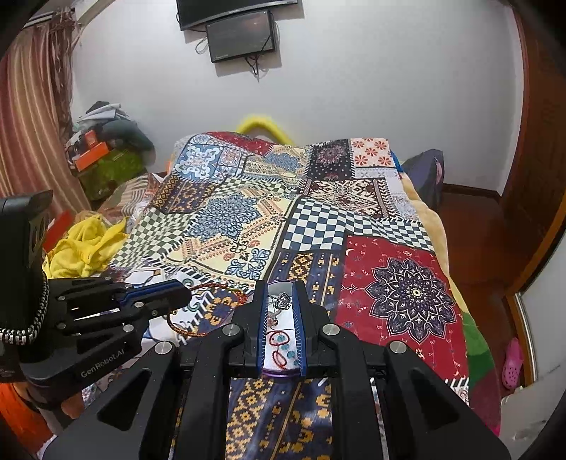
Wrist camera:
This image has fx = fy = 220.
At what distance from the camera does the surface at 398,97 appear? I need it in cm. Round it.
99 cm
Which is nearest the camera out of the surface at 306,359 and the surface at 264,263?
the surface at 306,359
At what distance from the camera does the surface at 168,350 appear? I need it in cm. Round it.
6 cm
